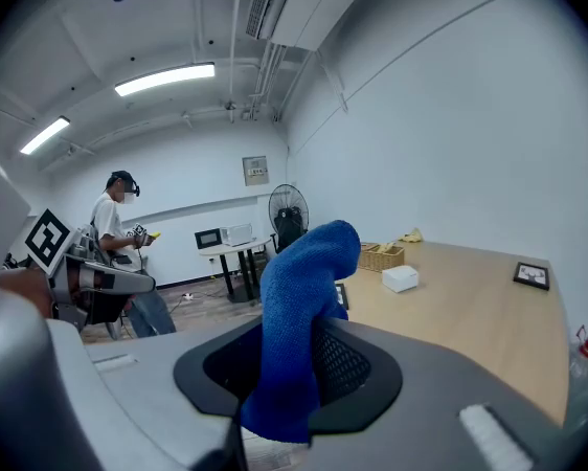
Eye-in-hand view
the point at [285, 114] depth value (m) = 2.8
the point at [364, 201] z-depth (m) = 1.5
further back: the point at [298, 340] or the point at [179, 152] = point at [179, 152]
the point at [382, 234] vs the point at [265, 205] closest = point at [382, 234]
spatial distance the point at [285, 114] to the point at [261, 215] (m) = 2.1
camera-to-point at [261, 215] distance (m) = 3.0
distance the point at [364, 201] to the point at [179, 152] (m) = 3.2
